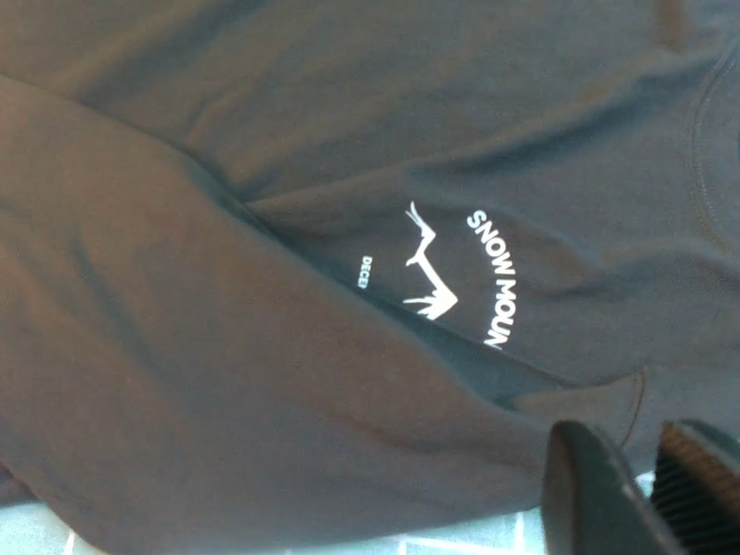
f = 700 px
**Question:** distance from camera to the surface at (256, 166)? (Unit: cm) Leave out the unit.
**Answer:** 35

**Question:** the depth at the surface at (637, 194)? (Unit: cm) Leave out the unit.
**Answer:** 33

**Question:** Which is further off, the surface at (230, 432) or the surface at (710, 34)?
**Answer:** surface at (710, 34)

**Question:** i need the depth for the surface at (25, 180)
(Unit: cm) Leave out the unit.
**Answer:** 36

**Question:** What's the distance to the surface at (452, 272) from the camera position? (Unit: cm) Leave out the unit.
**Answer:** 33

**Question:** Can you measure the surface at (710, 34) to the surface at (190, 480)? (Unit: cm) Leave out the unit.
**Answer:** 33

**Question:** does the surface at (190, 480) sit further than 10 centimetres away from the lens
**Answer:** Yep.

